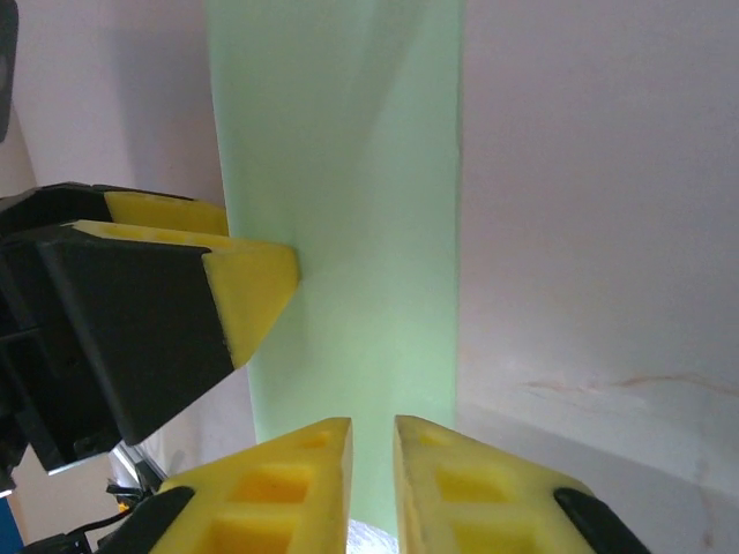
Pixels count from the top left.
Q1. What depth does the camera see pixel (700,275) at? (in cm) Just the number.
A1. 8

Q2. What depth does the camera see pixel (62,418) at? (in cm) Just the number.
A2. 12

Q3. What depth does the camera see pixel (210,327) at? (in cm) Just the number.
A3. 12

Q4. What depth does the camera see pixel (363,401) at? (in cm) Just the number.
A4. 17

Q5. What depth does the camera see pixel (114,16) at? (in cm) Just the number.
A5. 24

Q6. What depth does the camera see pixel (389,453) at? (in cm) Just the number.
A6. 16

